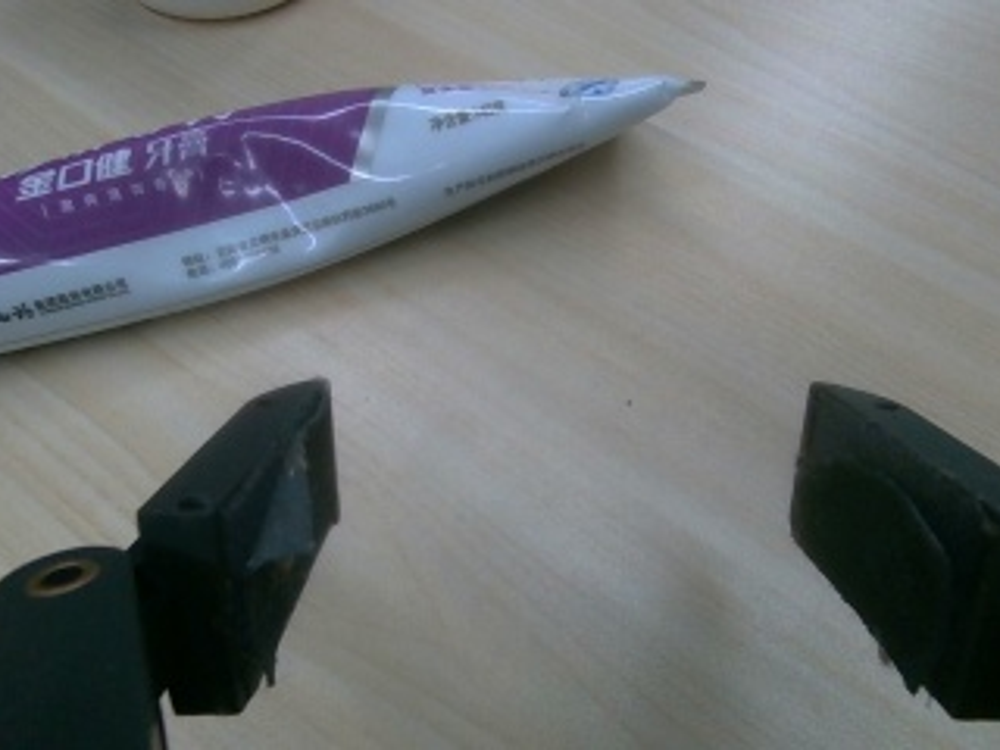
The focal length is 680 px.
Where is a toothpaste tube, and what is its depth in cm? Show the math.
Location: (198, 210)
Edges: (238, 109), (281, 279)
Apparent span = sqrt((281 - 238)^2 + (279 - 109)^2) = 175 px
Real span ≈ 3.7 cm
Distance from the camera = focal length * real span / apparent span = 680 * 3.7 / 175 = 14.4 cm
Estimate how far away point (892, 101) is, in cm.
18.8
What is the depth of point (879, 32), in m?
0.202
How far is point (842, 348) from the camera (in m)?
0.149
